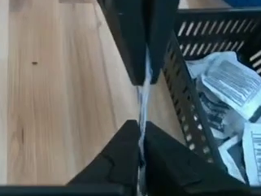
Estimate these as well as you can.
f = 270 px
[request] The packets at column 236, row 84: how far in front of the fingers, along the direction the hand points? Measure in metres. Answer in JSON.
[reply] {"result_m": 0.094}
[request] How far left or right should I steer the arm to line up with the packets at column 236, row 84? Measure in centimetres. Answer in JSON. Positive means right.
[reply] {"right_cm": 8.3}
